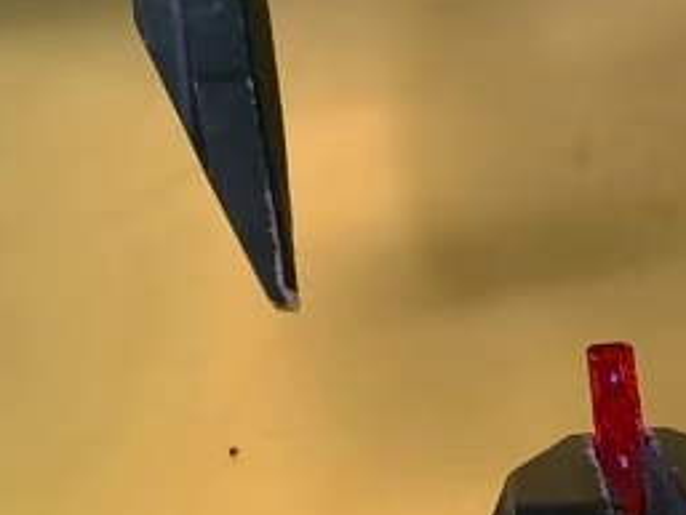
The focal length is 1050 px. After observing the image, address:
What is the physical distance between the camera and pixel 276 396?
0.18m

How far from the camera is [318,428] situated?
173 mm

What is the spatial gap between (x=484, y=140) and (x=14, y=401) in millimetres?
99

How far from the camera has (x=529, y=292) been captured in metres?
0.18

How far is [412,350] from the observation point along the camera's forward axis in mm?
180

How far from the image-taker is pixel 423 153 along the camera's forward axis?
209 mm

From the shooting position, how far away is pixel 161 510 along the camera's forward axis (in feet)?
0.56

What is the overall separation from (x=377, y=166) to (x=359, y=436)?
6.1cm

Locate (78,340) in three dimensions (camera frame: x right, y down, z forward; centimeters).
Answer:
(-4.6, 1.5, 19.5)

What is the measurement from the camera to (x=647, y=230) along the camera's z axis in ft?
0.61

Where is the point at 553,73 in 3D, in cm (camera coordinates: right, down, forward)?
(4.4, -3.8, 21.6)

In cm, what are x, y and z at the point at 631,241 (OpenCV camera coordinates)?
(5.2, -0.3, 18.6)

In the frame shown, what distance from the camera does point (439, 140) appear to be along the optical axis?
0.690 feet

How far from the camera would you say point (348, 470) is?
0.17 m

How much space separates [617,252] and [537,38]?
5.9 cm
